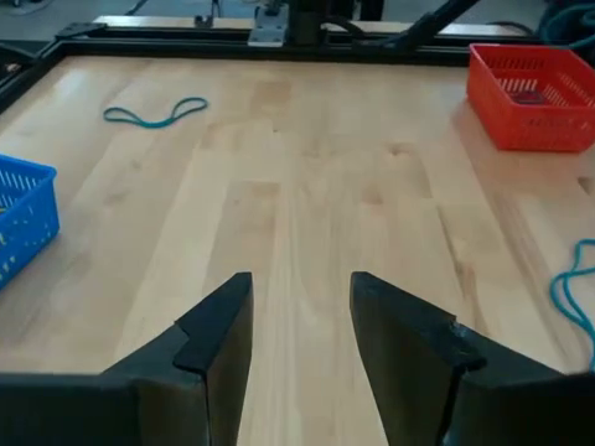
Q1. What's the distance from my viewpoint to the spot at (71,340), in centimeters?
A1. Roughly 25.1 cm.

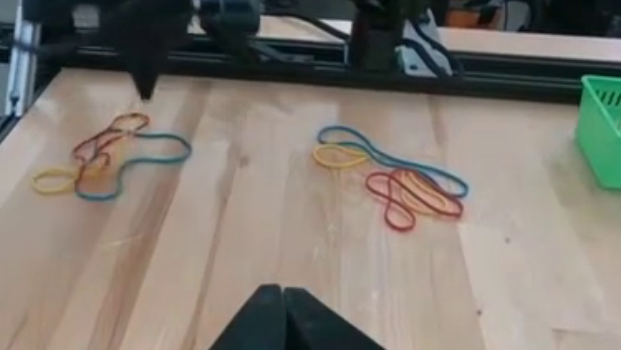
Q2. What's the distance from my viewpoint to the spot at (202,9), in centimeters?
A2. Roughly 41.6 cm.

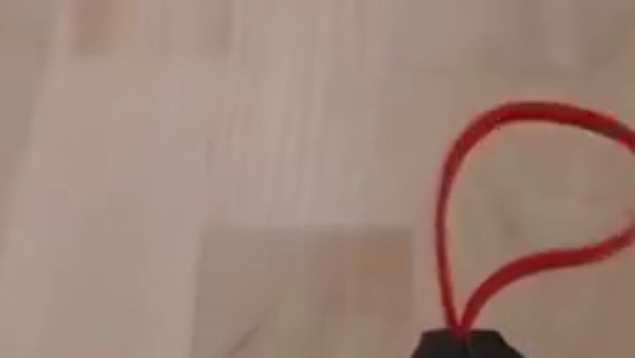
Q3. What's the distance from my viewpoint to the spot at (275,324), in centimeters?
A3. Roughly 17.4 cm.

